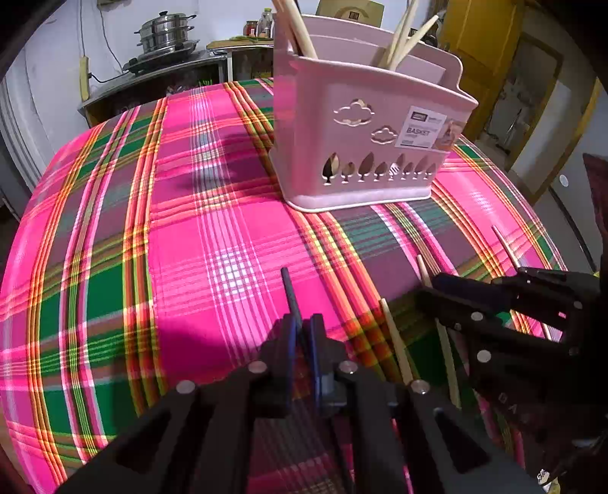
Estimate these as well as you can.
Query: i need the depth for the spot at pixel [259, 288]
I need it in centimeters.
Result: 14cm.
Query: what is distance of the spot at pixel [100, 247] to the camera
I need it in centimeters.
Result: 14cm.
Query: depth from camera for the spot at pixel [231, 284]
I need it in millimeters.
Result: 135mm.
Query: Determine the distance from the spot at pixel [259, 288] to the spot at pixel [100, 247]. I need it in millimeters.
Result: 140mm.
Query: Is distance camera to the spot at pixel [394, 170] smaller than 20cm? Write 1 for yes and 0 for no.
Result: 1
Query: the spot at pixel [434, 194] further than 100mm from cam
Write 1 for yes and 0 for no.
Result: 1
